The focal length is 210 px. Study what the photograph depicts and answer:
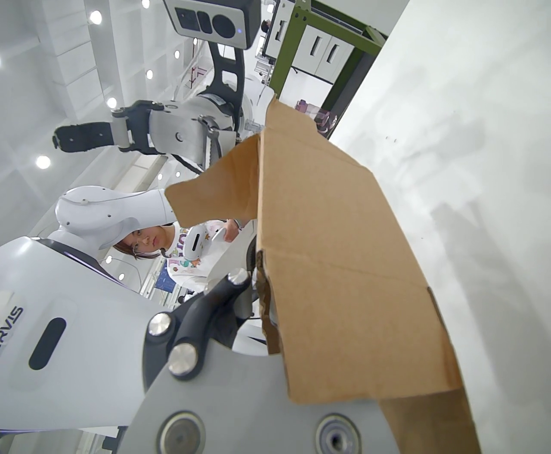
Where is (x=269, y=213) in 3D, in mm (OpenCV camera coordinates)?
(-1, 0, 79)

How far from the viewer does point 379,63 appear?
0.351 meters

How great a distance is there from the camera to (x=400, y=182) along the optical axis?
0.247 meters

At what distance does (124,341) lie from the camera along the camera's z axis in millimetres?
319

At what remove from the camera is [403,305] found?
8.1 cm

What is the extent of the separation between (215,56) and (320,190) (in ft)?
0.622

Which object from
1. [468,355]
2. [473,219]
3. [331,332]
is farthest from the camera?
[473,219]

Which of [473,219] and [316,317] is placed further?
[473,219]

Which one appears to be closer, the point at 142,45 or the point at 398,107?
the point at 398,107

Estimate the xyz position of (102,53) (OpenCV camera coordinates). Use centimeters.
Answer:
(-315.3, -290.4, 347.3)

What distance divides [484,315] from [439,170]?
0.136m

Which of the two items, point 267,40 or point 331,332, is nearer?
point 331,332

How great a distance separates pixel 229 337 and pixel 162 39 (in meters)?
6.155

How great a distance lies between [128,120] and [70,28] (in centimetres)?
508.0

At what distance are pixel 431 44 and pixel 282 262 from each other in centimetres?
34.3

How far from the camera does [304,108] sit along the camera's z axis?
0.877 m

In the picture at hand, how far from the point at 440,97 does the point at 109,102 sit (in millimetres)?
5571

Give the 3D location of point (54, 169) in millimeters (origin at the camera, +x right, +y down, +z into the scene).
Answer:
(-3930, -744, 3374)

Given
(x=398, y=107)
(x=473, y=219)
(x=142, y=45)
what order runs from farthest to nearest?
(x=142, y=45) → (x=398, y=107) → (x=473, y=219)

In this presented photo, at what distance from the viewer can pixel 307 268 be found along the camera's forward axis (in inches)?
2.84

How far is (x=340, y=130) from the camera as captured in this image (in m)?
0.453

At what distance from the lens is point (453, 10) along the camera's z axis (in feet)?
0.682

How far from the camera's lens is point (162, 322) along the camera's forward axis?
0.064 m
